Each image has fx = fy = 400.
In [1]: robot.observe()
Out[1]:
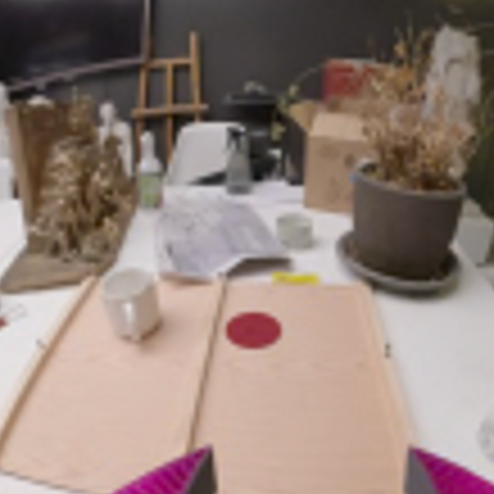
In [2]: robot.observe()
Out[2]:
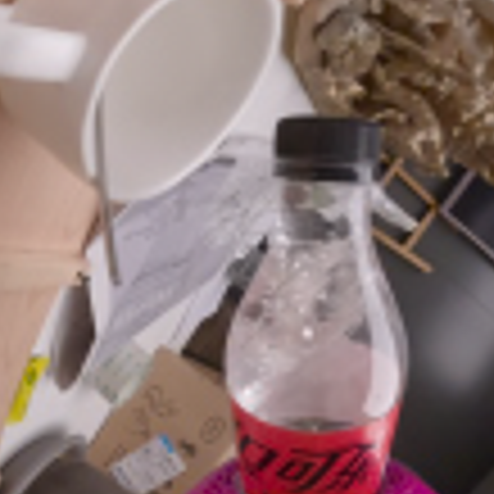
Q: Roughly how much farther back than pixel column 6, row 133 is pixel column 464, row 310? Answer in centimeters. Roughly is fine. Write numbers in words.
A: One hundred ninety-six centimetres.
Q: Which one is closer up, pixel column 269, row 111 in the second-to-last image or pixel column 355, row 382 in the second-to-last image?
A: Pixel column 355, row 382 in the second-to-last image.
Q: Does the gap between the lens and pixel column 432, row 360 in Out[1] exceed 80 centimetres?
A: No.
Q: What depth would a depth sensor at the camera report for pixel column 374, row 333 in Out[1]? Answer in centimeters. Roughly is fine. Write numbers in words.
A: Fifty-nine centimetres.
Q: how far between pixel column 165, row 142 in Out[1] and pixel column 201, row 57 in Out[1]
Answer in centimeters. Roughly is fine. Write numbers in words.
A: Sixty-five centimetres.
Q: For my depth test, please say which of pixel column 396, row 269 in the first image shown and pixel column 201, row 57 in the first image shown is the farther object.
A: Pixel column 201, row 57 in the first image shown.
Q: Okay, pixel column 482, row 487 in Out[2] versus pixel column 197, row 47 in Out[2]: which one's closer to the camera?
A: Pixel column 197, row 47 in Out[2].
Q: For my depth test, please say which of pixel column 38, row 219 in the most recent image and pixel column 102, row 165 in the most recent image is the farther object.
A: Pixel column 38, row 219 in the most recent image.
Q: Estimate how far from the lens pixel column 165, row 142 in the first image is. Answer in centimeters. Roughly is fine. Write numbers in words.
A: Two hundred sixty-nine centimetres.
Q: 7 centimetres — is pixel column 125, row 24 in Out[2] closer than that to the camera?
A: No.
